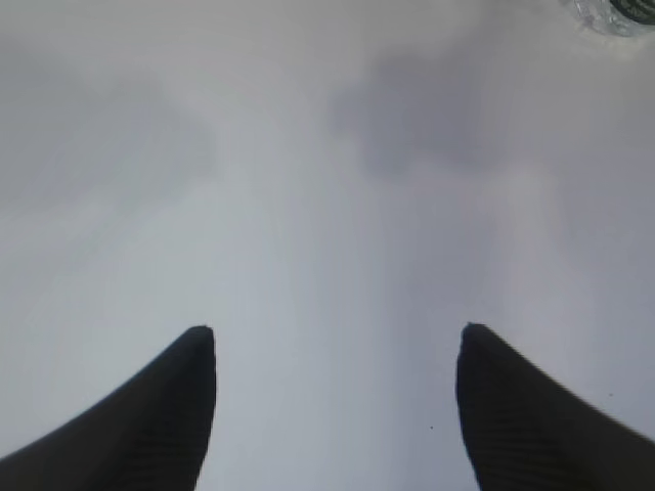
Sideways adjustment for the bottle @ (617, 17)?

Right: 144mm

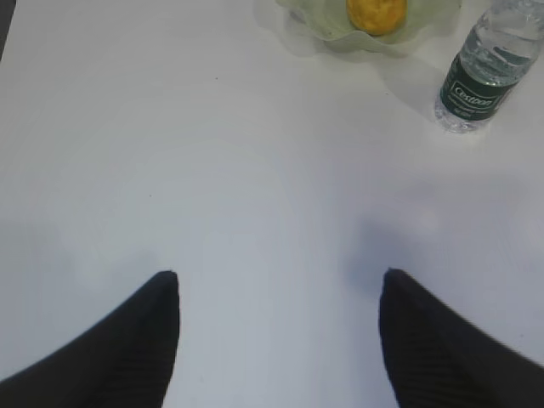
Sideways adjustment for the bottle @ (501, 48)?

Right: 184mm

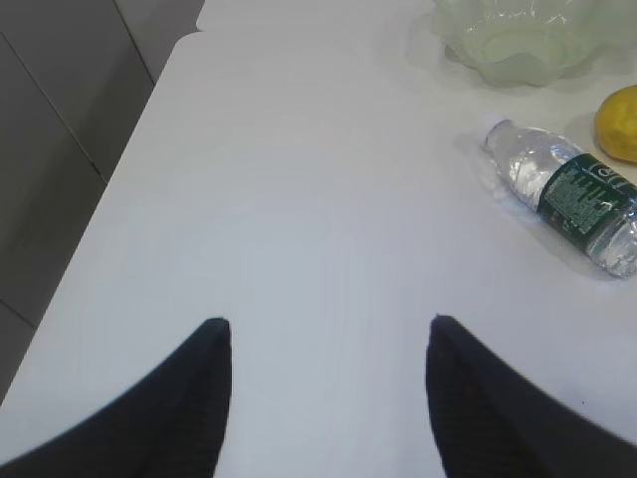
Sideways adjustment for the bottle @ (580, 196)?

Right: 190mm

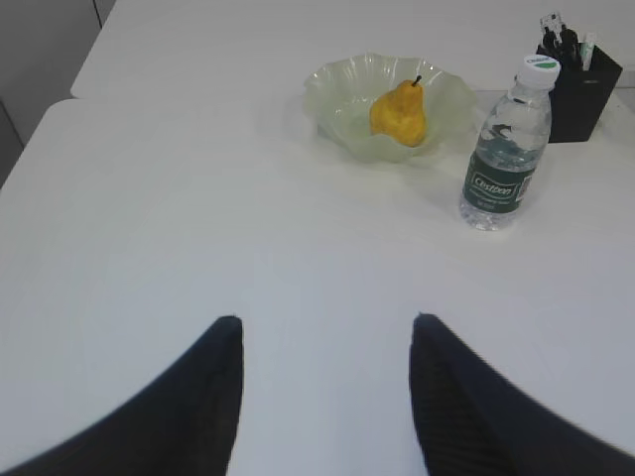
Sideways adjustment for the bottle @ (517, 128)?

Right: 173mm

